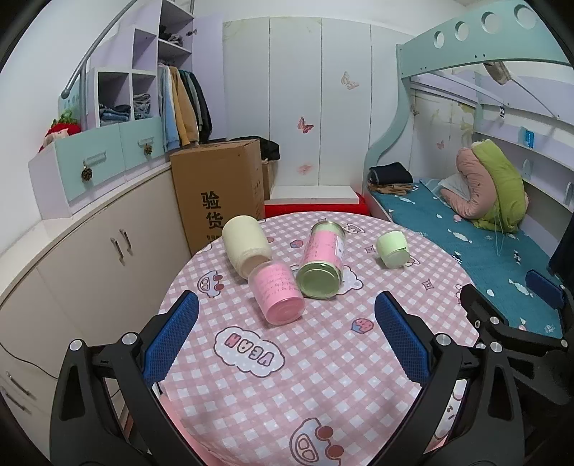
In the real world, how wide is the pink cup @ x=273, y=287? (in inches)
Probably around 2.2 inches.
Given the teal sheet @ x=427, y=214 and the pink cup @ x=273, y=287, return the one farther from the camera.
The teal sheet sits farther back.
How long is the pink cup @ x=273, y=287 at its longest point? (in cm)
About 8.8 centimeters, I think.
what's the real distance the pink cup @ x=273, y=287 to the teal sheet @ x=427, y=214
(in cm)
Estimated: 130.0 centimeters.
